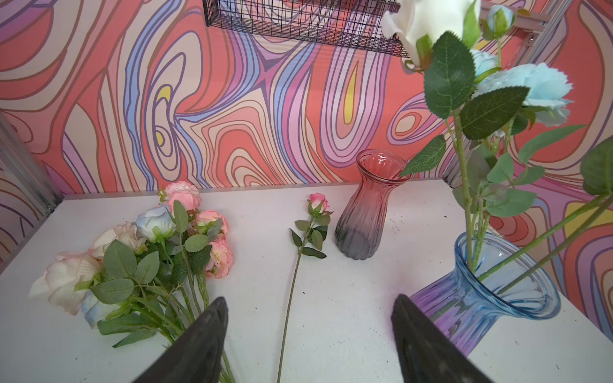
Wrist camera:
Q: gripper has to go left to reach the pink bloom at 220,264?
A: yes
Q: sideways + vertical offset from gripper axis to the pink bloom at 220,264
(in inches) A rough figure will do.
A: left by 6 inches and down by 8 inches
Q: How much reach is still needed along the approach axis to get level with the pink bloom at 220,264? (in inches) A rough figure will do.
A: around 9 inches
